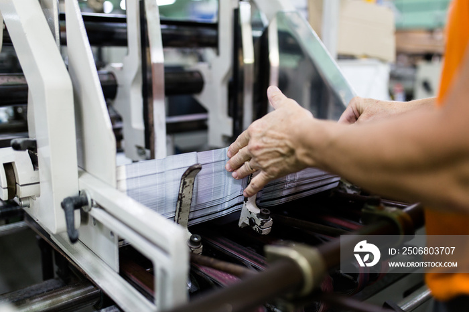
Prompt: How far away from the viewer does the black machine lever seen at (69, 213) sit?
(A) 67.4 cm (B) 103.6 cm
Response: (B) 103.6 cm

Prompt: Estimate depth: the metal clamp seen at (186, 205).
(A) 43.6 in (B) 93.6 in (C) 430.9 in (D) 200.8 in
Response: (A) 43.6 in

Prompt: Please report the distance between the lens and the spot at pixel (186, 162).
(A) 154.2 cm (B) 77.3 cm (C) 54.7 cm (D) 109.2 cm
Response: (D) 109.2 cm

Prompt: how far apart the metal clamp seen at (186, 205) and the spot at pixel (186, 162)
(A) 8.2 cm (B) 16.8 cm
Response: (A) 8.2 cm

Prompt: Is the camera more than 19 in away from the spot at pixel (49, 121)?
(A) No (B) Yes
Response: (B) Yes

